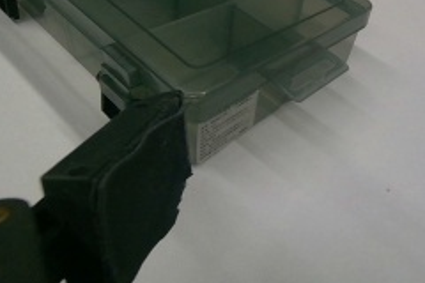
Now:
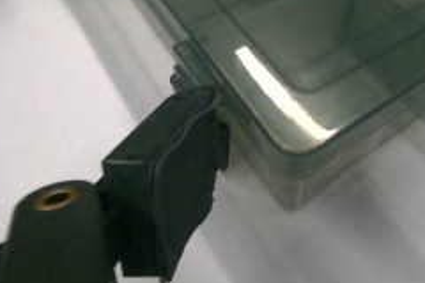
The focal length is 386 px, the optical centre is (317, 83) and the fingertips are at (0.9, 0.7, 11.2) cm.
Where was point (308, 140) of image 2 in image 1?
[200, 90]
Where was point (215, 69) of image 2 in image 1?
[136, 59]
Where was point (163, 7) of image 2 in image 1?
[91, 25]
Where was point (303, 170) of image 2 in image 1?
[198, 113]
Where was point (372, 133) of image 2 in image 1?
[248, 97]
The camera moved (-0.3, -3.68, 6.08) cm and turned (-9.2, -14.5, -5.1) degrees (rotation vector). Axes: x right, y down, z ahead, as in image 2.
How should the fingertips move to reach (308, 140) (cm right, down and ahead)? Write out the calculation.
Same point in image 1: (200, 90)
Lens distortion: small
Without the rotation = (200, 90) rotated by (9.2, 14.5, 5.1) degrees = (303, 23)
Shift in y = 23 - 140 = -117 px
Pixels from centre = 23 - 83 = -60 px
Depth = (focal length × move down - pixels from centre × move ahead) / shift = (386 × (-3.68) - (-60) × 6.08) / (-117) = (-1420.48 - (-364.8)) / (-117) = -1055.68 / (-117) = 9.0 cm
Right of the camera = (x - centre x) × depth / focal length = (308 - 317) × 9.0 / 386 = -0.2 cm
Down from the camera = (y - centre y) × depth / focal length = (140 - 83) × 9.0 / 386 = 1.3 cm
From the fingertips = (right, down, depth) - fingertips = (-0.2, 1.3, 9.0) - (0.9, 0.7, 11.2) = (-1.1, 0.6, -2.2) cm
Would closing now pinch that exact spot? yes
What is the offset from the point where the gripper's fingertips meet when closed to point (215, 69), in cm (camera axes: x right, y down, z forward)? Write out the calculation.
Same point in image 1: (136, 59)
Lens distortion: small
Without the rotation = (136, 59) rotated by (9.2, 14.5, 5.1) degrees = (247, -11)
Shift in y = -11 - 69 = -80 px
Pixels from centre = -11 - 83 = -94 px
Depth = (focal length × move down - pixels from centre × move ahead) / shift = (386 × (-3.68) - (-94) × 6.08) / (-80) = (-1420.48 - (-571.52)) / (-80) = -848.96 / (-80) = 10.6 cm
Right of the camera = (x - centre x) × depth / focal length = (215 - 317) × 10.6 / 386 = -2.8 cm
Down from the camera = (y - centre y) × depth / focal length = (69 - 83) × 10.6 / 386 = -0.4 cm
From the fingertips = (right, down, depth) - fingertips = (-2.8, -0.4, 10.6) - (0.9, 0.7, 11.2) = (-3.7, -1.1, -0.6) cm
Would closing now pinch that exact spot? maybe
